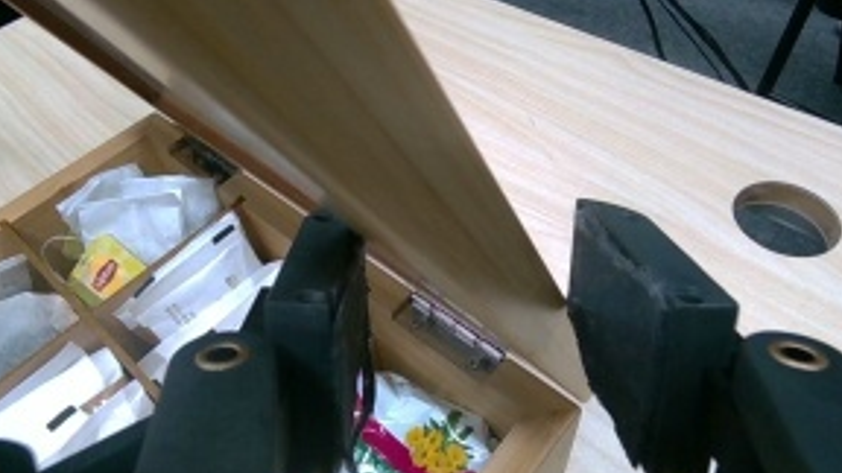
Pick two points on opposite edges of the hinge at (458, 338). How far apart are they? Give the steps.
Physical size ~ 3.7 cm
Edge pixels: (409, 302), (498, 367)
Apparent size = sqrt((498 - 409)**2 + (367 - 302)**2) = 110 px
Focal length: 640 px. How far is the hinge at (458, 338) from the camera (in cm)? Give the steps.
Depth = focal length * physical size / apparent size = 640 * 3.7 / 110 = 21.5 cm
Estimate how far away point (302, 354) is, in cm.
7.1
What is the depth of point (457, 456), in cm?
19.3
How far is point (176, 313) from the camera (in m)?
0.238
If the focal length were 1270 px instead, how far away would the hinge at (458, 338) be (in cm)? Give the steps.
Depth = focal length * physical size / apparent size = 1270 * 3.7 / 110 = 42.7 cm
